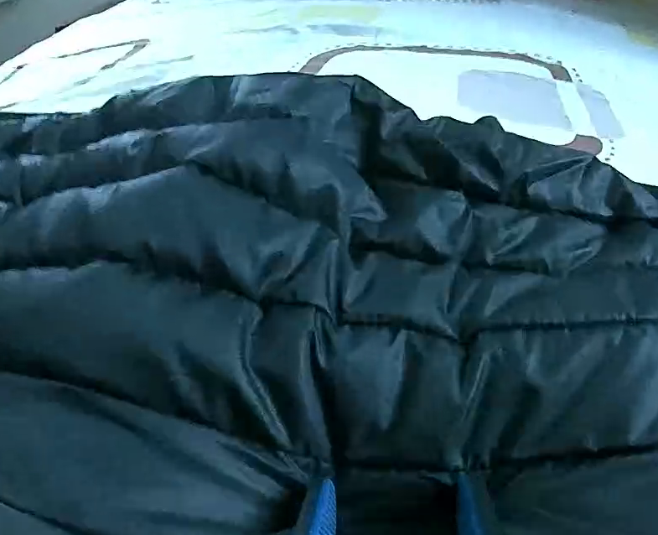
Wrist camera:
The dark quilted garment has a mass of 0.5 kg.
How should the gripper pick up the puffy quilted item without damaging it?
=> Pinch a loose fold gently and lift slowly so the thin, shiny fabric doesn't snag or tear.
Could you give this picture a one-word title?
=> Puffer
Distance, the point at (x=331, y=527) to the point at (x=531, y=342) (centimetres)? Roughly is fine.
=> 7 cm
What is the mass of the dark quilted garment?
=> The dark quilted garment has a mass of 0.5 kg.
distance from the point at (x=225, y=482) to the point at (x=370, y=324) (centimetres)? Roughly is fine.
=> 6 cm
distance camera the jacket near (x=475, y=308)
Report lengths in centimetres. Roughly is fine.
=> 14 cm
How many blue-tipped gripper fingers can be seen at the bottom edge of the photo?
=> Two blue-tipped gripper fingers can be seen.
